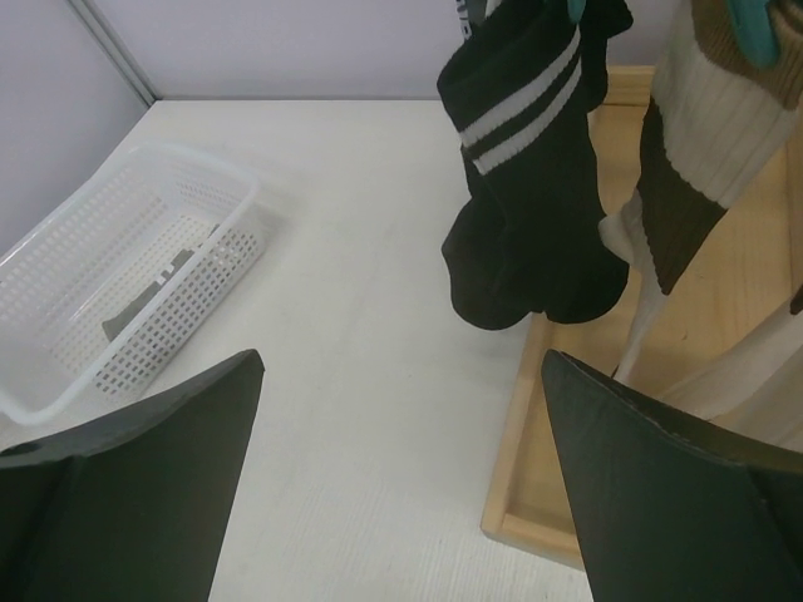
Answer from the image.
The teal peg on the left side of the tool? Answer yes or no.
no
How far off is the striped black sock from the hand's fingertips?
The gap is 156 mm.
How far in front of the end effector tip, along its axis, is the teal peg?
74 mm from the fingertips.
